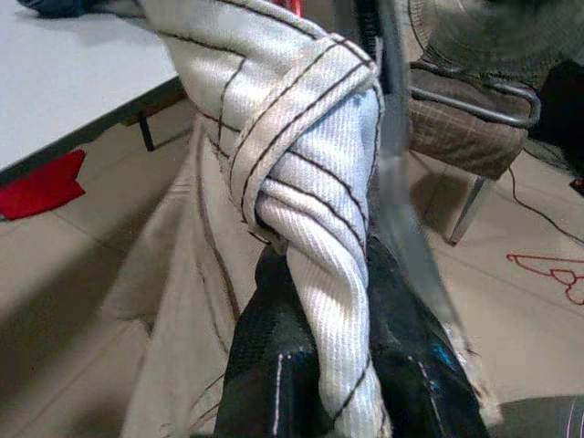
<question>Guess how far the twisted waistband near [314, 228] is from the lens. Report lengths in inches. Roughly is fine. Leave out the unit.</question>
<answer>2</answer>
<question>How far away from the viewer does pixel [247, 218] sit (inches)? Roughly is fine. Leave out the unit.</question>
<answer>3</answer>
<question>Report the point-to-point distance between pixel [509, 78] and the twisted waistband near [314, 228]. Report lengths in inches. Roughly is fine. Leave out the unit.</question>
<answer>48</answer>
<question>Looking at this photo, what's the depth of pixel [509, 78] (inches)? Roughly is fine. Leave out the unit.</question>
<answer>40</answer>
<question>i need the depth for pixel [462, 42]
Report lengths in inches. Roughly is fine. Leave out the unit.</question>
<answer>39</answer>
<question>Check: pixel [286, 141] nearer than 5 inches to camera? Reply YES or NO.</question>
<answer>YES</answer>
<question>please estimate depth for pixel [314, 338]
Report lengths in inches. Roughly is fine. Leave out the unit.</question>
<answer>2</answer>
